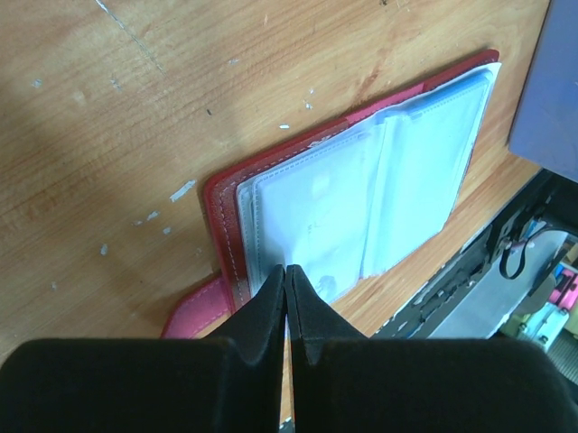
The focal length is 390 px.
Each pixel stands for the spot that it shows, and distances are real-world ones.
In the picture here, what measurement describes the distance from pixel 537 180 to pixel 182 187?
37.6cm

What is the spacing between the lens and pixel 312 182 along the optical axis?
0.14m

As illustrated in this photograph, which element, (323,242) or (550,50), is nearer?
(323,242)

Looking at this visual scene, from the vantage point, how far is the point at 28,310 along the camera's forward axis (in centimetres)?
9.8

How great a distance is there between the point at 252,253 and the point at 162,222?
36 mm

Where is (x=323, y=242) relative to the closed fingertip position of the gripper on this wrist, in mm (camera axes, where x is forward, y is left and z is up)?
(16, -15, 9)

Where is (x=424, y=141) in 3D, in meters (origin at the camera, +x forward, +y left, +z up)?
(0.172, -0.060, 0.033)

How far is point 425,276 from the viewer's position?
0.991 ft

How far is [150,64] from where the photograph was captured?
88 millimetres

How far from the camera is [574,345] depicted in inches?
157.15

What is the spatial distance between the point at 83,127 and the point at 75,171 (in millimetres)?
11

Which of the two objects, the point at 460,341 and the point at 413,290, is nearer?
the point at 460,341

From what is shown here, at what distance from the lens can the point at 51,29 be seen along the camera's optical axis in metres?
0.07

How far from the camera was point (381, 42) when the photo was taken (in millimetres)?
135

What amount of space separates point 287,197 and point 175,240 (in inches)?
1.58

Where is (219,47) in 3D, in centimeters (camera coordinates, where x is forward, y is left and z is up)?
(9.7, 1.7, 4.2)

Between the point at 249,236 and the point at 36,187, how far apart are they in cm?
6.4

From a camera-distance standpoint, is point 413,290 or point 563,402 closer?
point 563,402

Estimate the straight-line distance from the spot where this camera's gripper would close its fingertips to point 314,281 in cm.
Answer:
3.2

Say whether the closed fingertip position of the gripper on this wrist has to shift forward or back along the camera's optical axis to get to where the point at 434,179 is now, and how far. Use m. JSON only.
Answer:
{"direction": "forward", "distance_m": 0.051}

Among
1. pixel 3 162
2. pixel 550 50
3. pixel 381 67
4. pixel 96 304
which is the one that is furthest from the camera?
pixel 550 50

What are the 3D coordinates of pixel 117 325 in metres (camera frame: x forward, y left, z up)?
(0.120, 0.053, -0.034)

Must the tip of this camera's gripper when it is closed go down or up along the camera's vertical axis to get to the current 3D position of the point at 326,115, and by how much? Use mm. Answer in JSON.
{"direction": "up", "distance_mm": 55}

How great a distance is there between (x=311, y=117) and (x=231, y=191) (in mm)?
37

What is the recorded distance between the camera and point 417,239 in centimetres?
22.9

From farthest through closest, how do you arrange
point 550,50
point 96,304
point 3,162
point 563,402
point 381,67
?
point 550,50
point 381,67
point 96,304
point 3,162
point 563,402

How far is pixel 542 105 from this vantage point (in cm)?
23.6
